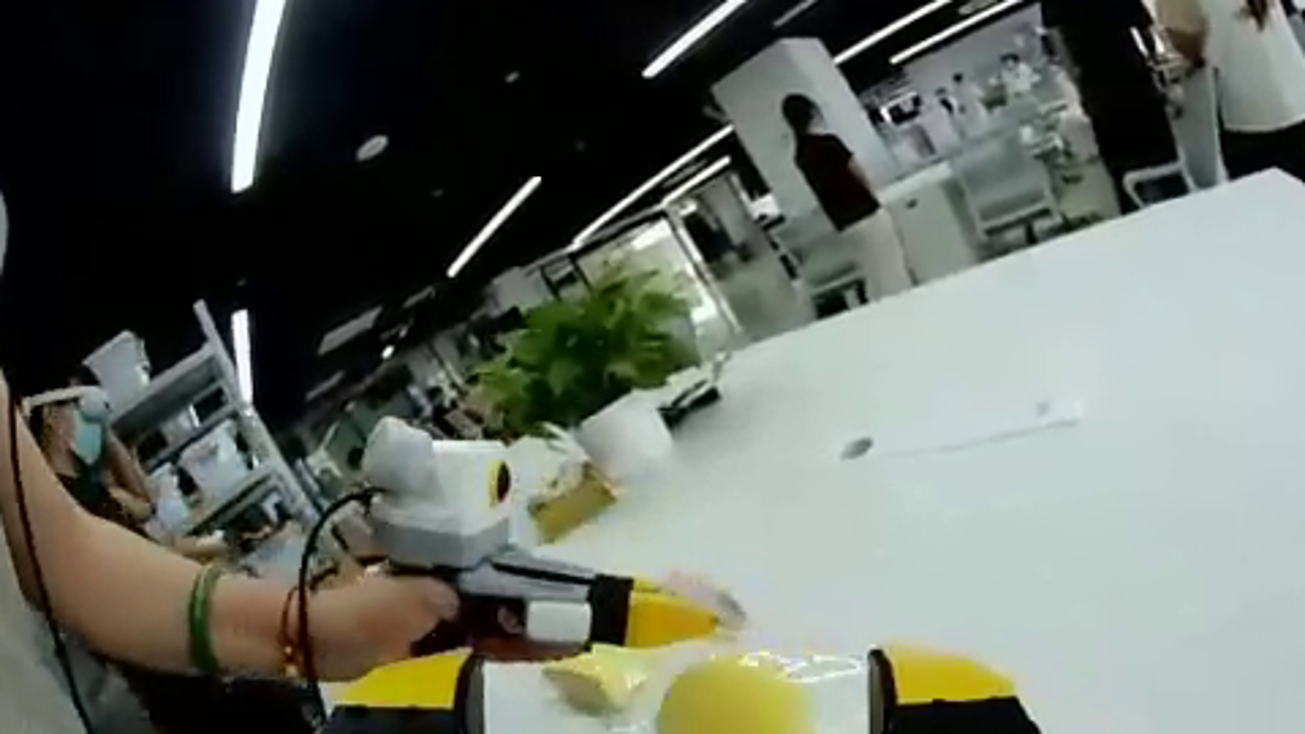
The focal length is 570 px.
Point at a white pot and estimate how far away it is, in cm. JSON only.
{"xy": [626, 436], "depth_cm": 93.3}
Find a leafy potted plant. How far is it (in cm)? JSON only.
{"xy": [572, 373], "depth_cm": 83.7}
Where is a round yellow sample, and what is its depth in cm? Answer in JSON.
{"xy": [735, 721], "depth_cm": 26.1}
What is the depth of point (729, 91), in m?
5.630
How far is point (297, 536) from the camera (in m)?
2.129
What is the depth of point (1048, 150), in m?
2.379
